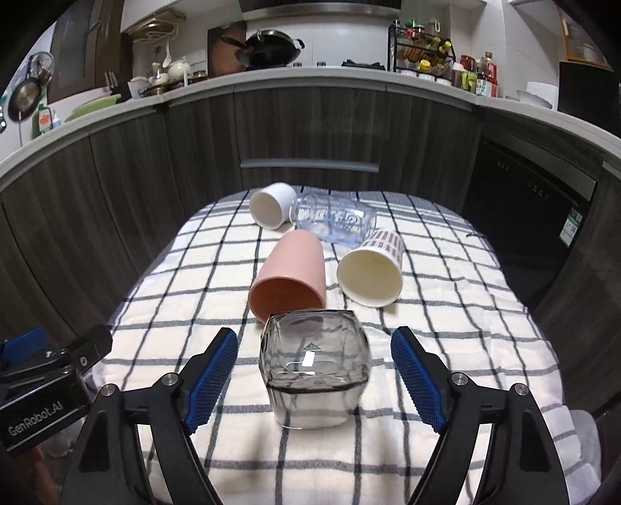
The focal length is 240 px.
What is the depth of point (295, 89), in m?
0.716
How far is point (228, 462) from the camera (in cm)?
13.3
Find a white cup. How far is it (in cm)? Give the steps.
Location: (272, 210)
Edge pixels: (263, 228), (277, 182)
Size in the image = √((277 − 263)² + (228 − 182)²) = 48 px
Actual size ≈ 8.1 cm
Depth = focal length × actual size ÷ size in the image = 240 × 8.1 ÷ 48 = 40.5 cm
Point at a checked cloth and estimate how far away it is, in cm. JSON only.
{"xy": [446, 311], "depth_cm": 26.0}
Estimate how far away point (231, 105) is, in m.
0.769
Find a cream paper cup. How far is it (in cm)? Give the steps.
Location: (371, 276)
Edge pixels: (338, 265), (402, 270)
Size in the image = √((402 − 338)² + (270 − 265)²) = 64 px
Actual size ≈ 6.9 cm
Depth = focal length × actual size ÷ size in the image = 240 × 6.9 ÷ 64 = 25.9 cm
